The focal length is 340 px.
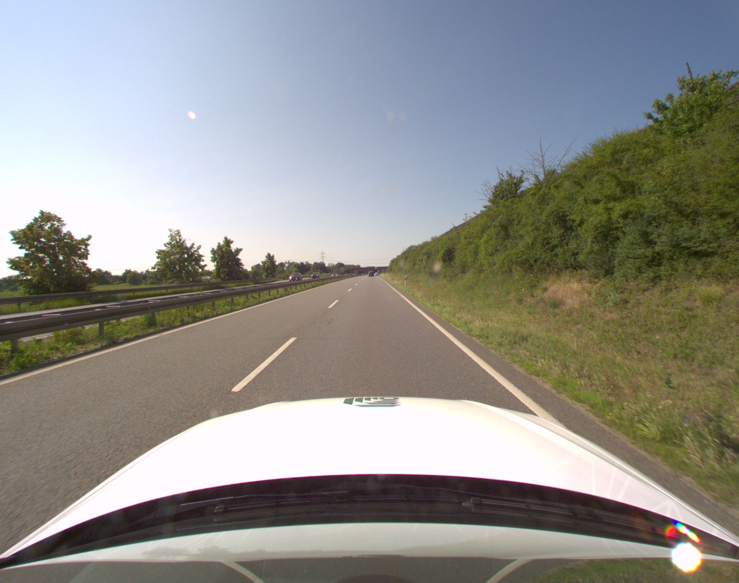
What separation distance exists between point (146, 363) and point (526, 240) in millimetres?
15449

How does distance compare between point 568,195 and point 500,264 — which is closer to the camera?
point 568,195

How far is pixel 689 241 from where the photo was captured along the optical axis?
7.30 m

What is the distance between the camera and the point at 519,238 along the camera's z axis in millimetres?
16855

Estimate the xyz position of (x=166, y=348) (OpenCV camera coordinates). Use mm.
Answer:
(-4225, 1154, 7103)

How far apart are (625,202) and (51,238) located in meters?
30.7

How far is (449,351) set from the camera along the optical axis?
21.0 ft

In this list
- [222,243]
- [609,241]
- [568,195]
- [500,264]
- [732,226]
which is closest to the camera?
[732,226]

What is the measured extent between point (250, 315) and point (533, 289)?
34.8 ft

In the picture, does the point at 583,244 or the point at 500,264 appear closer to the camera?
the point at 583,244

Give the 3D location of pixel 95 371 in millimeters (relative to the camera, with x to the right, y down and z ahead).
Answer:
(-4366, 1249, 5460)

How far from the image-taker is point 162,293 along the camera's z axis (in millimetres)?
27954

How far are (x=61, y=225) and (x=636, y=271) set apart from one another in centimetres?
3180

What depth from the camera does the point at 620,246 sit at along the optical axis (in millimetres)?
9022

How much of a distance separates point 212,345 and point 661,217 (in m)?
10.8

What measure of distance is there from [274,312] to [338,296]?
7884 millimetres

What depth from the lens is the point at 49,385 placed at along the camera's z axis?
4834 millimetres

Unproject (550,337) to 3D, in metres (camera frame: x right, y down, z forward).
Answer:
(3.61, 0.89, 6.89)

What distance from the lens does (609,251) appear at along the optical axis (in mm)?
9802

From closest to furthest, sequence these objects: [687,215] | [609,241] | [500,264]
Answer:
1. [687,215]
2. [609,241]
3. [500,264]

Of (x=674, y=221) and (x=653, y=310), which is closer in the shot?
(x=653, y=310)

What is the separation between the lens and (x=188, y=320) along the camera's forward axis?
11.5 metres

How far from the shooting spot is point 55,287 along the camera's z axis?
72.9 feet
